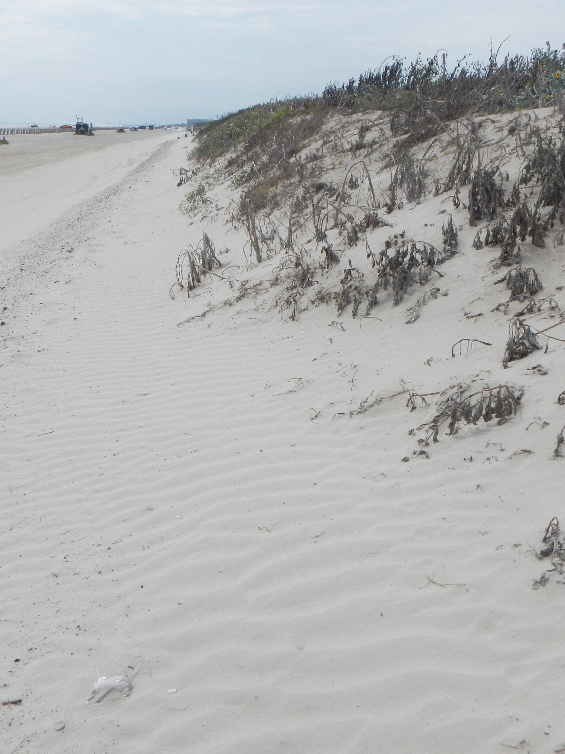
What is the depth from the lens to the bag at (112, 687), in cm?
234.8
